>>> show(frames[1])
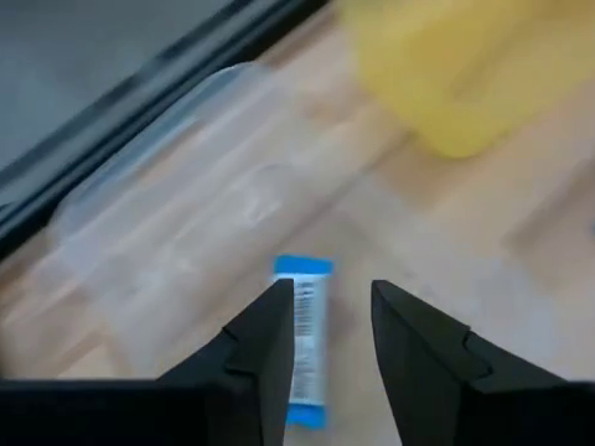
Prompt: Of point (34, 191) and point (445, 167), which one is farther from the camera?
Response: Point (34, 191) is further.

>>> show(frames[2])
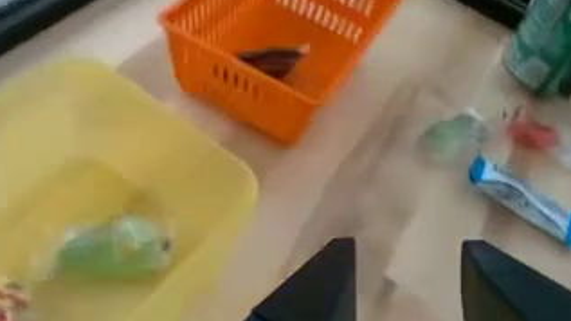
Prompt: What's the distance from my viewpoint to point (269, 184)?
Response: It's about 14.3 inches away.

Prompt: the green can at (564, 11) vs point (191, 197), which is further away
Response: It's the green can at (564, 11).

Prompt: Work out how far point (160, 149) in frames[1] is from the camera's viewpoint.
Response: Depth: 12.1 inches.

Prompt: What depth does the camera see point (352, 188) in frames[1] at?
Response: 10.4 inches, roughly.

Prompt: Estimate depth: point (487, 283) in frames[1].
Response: Its depth is about 8.9 inches.

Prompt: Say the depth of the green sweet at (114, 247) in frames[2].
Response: About 11.7 inches.

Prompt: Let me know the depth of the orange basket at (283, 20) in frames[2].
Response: 18.4 inches.

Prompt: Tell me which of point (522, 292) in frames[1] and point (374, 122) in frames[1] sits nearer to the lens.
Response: That's point (522, 292) in frames[1].

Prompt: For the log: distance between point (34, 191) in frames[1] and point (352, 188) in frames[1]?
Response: Straight line: 9.3 inches.

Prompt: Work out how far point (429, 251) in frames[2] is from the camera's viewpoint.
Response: Point (429, 251) in frames[2] sits about 14.0 inches away.

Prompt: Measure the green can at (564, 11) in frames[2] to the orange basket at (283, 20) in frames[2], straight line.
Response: Looks like 8.6 inches.

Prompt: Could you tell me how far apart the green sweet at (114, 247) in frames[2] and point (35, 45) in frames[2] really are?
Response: Approximately 6.7 inches.

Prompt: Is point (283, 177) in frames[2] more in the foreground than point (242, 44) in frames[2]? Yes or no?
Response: Yes

